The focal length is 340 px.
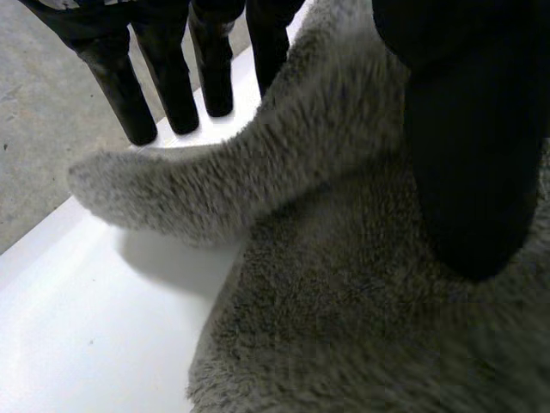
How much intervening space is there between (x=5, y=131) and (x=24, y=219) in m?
0.121

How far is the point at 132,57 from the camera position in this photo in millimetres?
515

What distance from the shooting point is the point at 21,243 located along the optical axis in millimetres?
443

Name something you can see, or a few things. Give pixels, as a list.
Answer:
- towel (259, 181)

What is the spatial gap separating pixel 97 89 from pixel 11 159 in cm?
15.0

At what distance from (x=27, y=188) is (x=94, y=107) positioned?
0.148 meters

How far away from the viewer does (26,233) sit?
472 millimetres

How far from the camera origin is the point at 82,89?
19.00 inches

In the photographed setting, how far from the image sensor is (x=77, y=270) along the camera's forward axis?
341 mm

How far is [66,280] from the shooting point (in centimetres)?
33.6

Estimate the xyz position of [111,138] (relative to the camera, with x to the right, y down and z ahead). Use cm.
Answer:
(-25.4, -10.8, 51.7)

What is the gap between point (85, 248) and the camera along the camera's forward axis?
366 mm

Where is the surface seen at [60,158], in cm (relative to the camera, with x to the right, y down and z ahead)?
(-31.0, -7.3, 48.2)

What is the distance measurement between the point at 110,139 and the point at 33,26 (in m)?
0.166

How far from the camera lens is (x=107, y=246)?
0.351 meters
